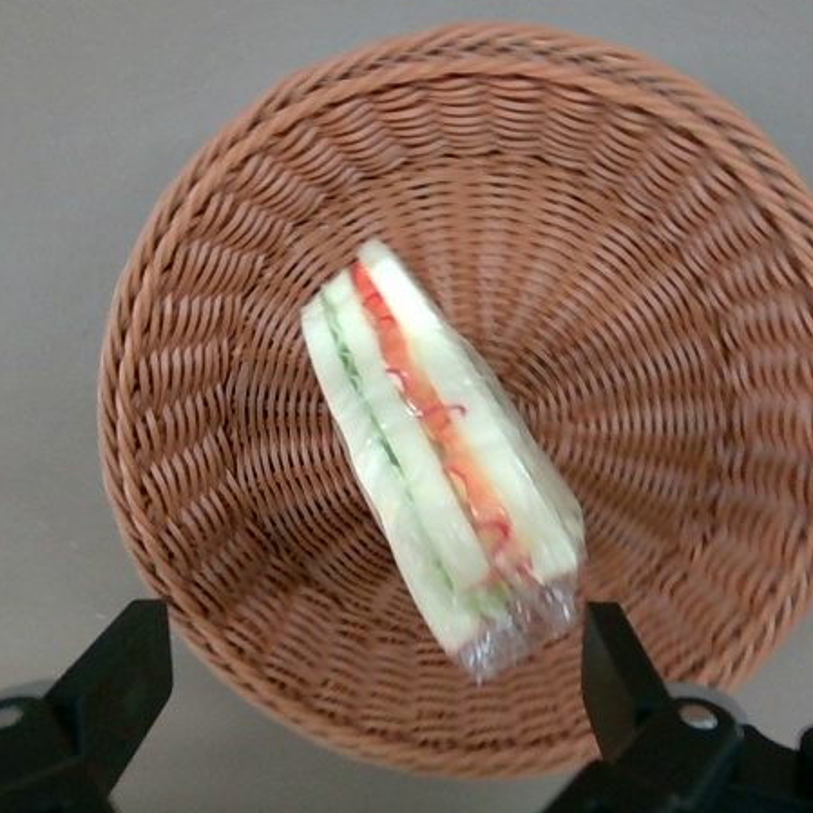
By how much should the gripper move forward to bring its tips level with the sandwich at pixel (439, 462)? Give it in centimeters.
6.1 cm.

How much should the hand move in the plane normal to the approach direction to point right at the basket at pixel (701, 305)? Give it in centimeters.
The gripper should go 12.6 cm to the right and 6.4 cm up.

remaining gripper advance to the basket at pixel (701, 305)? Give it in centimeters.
14.4 cm in the pointing direction.

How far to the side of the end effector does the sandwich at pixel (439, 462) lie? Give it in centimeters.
It's 1.4 cm to the right.

